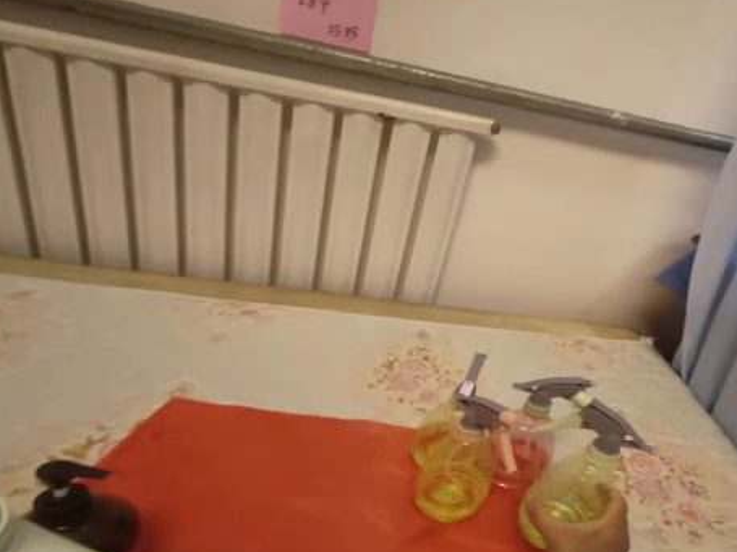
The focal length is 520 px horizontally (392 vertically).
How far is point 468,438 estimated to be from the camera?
50.9cm

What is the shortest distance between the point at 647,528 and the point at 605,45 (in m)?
1.127

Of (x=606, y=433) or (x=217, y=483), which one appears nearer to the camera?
(x=606, y=433)

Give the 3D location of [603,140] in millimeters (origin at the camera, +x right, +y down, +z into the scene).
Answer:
(436, -343, 903)

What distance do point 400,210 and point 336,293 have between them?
0.293 metres

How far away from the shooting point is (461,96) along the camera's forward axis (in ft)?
2.911

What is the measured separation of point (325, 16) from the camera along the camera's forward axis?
0.891 m

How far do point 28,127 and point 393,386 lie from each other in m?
0.837

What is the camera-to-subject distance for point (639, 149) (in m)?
0.908

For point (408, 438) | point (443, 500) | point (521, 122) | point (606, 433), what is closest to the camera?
point (606, 433)

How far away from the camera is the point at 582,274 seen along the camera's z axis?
1.115 m

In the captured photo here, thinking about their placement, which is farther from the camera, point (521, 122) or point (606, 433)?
point (521, 122)

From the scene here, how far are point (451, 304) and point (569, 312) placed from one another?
0.290 m

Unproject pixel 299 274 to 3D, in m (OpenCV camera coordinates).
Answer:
(-0.127, -0.003, 1.179)

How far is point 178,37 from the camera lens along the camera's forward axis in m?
0.915

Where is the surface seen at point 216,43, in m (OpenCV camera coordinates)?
(-0.216, -0.477, 0.914)

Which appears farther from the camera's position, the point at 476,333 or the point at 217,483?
the point at 476,333

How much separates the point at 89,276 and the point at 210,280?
0.191 meters

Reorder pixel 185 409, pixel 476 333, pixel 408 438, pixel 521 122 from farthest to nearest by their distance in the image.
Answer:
pixel 476 333 > pixel 521 122 > pixel 185 409 > pixel 408 438

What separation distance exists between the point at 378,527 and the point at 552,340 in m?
0.594

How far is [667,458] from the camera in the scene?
0.651 meters

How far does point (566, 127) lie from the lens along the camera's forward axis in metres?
0.897

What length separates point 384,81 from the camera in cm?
89.2
